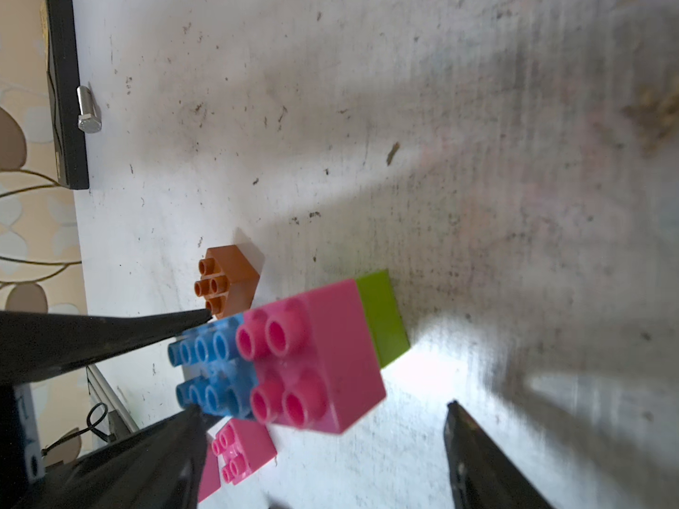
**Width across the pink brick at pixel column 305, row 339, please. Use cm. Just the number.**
3.4

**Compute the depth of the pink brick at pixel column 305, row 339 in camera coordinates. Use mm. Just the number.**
81

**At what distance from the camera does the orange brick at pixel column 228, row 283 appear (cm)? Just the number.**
17.7

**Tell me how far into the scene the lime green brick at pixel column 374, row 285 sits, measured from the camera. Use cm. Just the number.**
11.8

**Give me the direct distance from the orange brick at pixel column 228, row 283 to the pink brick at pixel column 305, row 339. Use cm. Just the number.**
10.9

